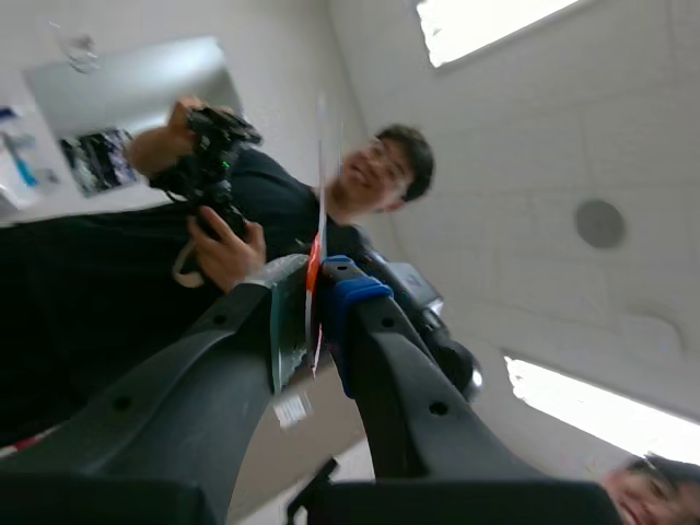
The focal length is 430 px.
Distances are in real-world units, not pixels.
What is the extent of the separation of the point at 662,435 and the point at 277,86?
2.356 meters

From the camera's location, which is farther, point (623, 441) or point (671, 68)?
point (623, 441)

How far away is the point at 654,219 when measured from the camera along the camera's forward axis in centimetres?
127.8

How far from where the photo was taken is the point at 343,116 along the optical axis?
2.475m

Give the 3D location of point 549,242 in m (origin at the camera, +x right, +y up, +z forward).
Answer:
(0.749, 0.069, 1.658)

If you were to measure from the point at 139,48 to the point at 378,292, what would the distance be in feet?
8.087

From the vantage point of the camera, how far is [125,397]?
0.064 m

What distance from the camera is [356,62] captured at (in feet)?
7.484

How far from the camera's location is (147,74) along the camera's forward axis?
2122 millimetres

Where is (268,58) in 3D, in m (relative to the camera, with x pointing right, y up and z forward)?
(-0.470, 1.071, 2.262)

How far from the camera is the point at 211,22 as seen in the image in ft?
6.963

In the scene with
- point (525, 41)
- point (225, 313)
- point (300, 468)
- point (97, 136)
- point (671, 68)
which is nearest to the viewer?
point (225, 313)

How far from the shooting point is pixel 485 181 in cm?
181.0

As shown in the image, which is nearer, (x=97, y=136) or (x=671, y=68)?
(x=671, y=68)

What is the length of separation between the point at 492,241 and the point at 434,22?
3.094ft

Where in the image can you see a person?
[253,209]

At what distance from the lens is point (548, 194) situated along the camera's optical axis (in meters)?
1.563

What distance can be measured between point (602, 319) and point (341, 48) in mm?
1873

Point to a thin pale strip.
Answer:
[319, 164]
